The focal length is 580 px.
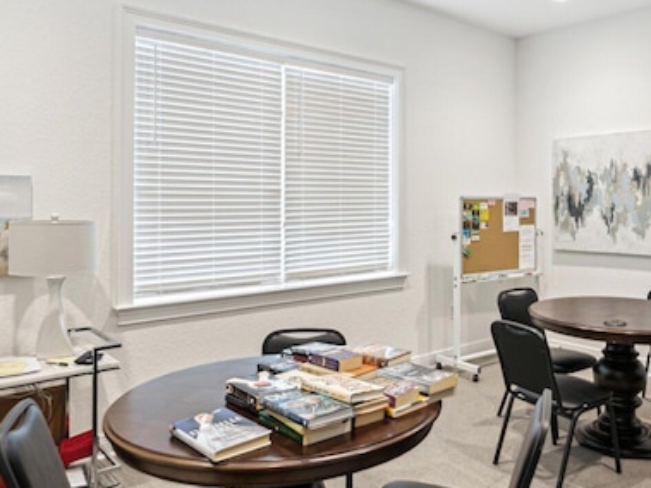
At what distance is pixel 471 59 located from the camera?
17.2 ft

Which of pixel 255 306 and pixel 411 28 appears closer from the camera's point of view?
pixel 255 306

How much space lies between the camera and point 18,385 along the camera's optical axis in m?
2.73

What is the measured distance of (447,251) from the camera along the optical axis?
5130 mm

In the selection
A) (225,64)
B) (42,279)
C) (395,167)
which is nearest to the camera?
(42,279)

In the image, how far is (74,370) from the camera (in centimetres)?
289

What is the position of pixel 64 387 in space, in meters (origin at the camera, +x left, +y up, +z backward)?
(1.30, -0.73, -3.17)

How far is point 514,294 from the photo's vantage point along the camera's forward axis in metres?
4.05

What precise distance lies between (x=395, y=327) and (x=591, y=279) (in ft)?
6.17

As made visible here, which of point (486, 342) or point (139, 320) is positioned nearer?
point (139, 320)

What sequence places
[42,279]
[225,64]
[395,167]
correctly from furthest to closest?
[395,167]
[225,64]
[42,279]

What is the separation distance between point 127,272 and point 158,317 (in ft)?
1.08

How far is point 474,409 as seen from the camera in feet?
13.2

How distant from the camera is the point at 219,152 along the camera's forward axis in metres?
3.90

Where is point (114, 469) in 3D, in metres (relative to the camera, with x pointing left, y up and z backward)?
(1.09, -1.19, -3.27)

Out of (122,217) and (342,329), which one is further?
(342,329)

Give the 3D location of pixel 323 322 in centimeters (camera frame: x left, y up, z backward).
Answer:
(0, -58, -436)

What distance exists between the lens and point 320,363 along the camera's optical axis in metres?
2.18

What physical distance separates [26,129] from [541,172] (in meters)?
4.24

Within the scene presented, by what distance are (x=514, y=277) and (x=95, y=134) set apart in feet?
11.5

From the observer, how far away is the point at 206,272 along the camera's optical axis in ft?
12.8

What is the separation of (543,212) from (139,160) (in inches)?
144

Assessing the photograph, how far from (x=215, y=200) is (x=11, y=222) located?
1163mm
